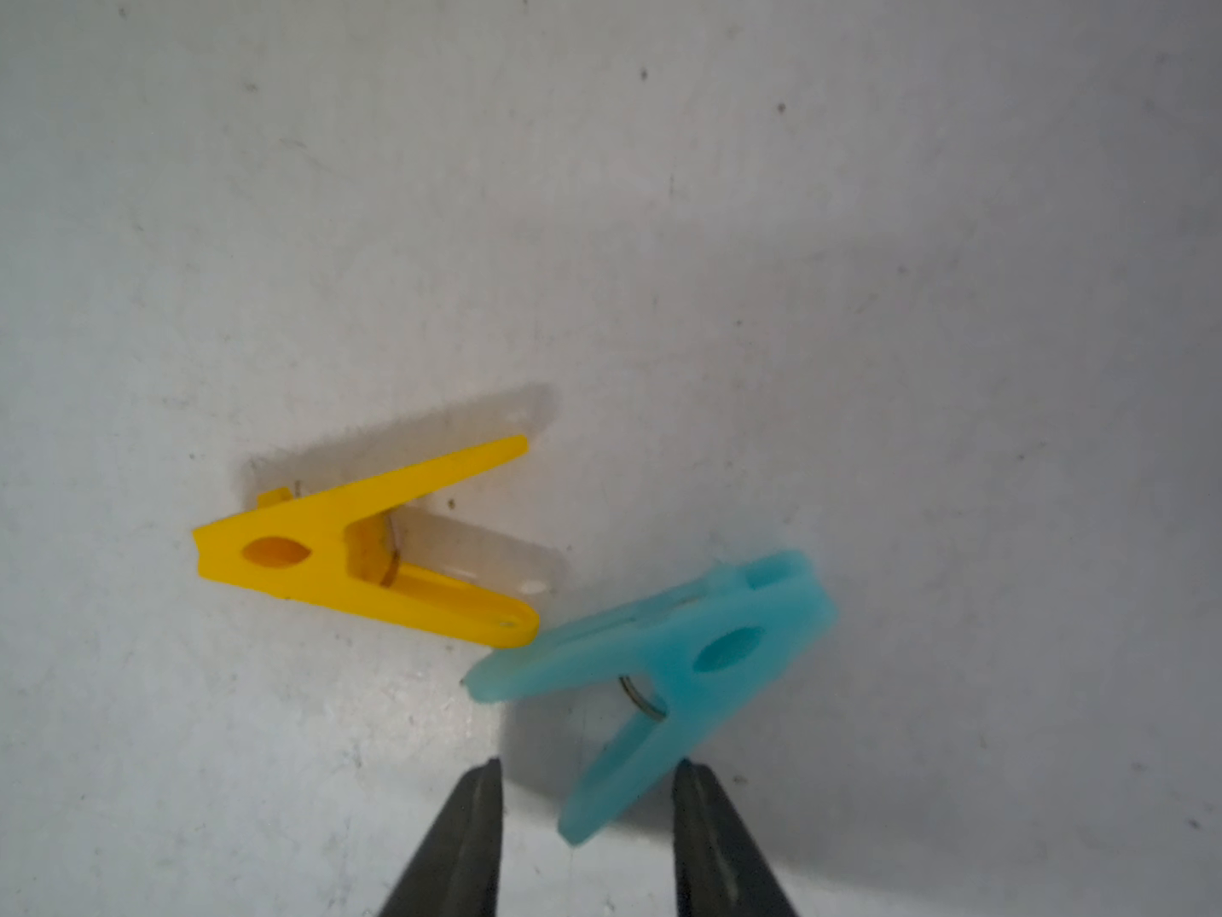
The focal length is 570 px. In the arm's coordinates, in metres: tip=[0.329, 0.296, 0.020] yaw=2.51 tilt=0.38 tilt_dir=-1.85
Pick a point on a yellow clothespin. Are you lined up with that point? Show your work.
Yellow clothespin: pixel (366, 554)
Where the gripper would land: (598, 786)
Error right in the image ≈ -0.036 m
Error up in the image ≈ 0.038 m
Image right, in the arm's axes = (cos(yaw), sin(yaw)) = (cos(2.51), sin(2.51)) = (-0.807, 0.590)
Image up, in the arm's axes = (-sin(yaw), cos(yaw)) = (-0.590, -0.807)
Move = error right × image right + error up × image up = -0.036 × (-0.807, 0.590) + 0.038 × (-0.590, -0.807) = (0.007, -0.052) m
Target = tip + move = (0.329, 0.296) + (0.007, -0.052) = (0.336, 0.244) m
Distance to move = √(0.007² + (-0.052)²) = 0.052 m
Lined up (within 0.02 m)? 0.052 ≥ 0.02, so no
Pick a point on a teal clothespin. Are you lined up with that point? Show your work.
Teal clothespin: pixel (677, 668)
Where the gripper would land: (598, 786)
Error right in the image ≈ 0.013 m
Error up in the image ≈ 0.022 m
Image right, in the arm's axes = (cos(yaw), sin(yaw)) = (cos(2.51), sin(2.51)) = (-0.807, 0.590)
Image up, in the arm's axes = (-sin(yaw), cos(yaw)) = (-0.590, -0.807)
Move = error right × image right + error up × image up = 0.013 × (-0.807, 0.590) + 0.022 × (-0.590, -0.807) = (-0.023, -0.010) m
Target = tip + move = (0.329, 0.296) + (-0.023, -0.010) = (0.306, 0.286) m
Distance to move = √((-0.023)² + (-0.010)²) = 0.025 m
Lined up (within 0.02 m)? 0.025 ≥ 0.02, so no
